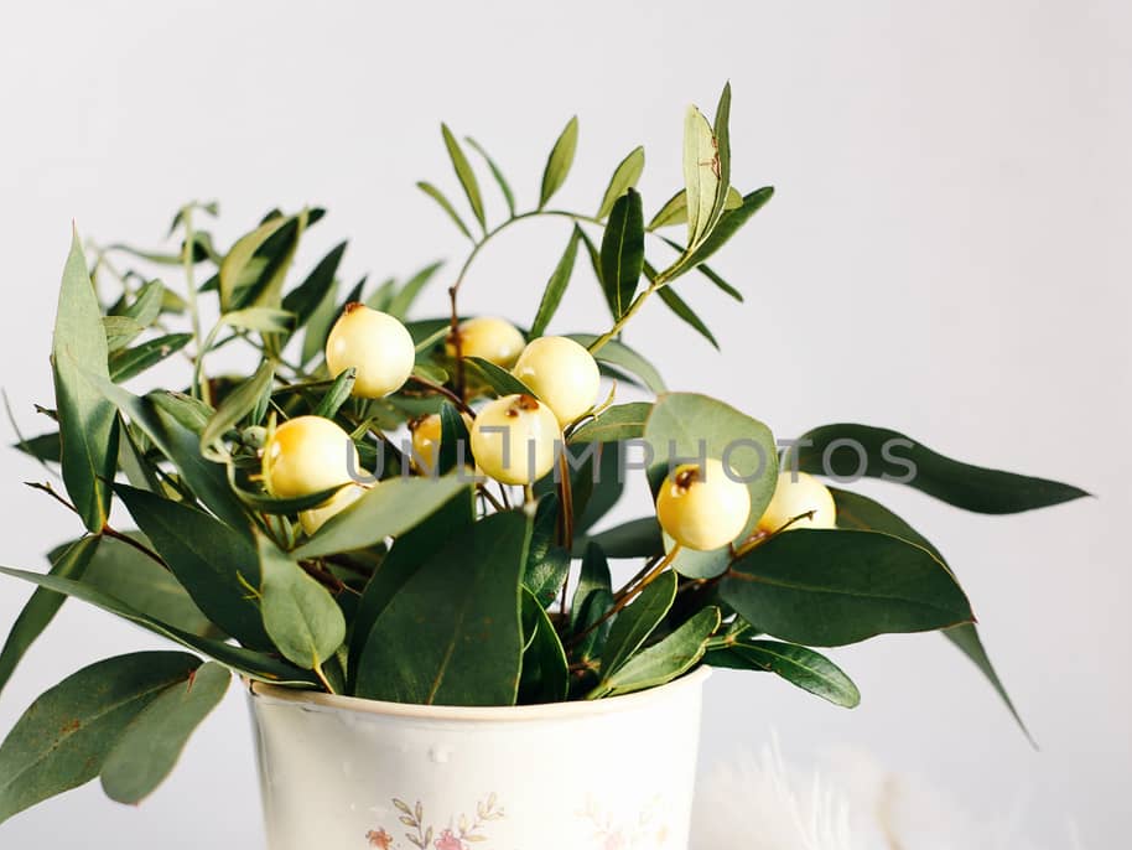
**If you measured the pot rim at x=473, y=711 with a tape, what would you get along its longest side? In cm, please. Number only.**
7.0

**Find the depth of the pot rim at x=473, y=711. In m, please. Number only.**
0.365

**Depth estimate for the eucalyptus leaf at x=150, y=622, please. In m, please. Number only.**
0.373

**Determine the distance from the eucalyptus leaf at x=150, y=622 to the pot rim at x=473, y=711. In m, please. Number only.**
0.053

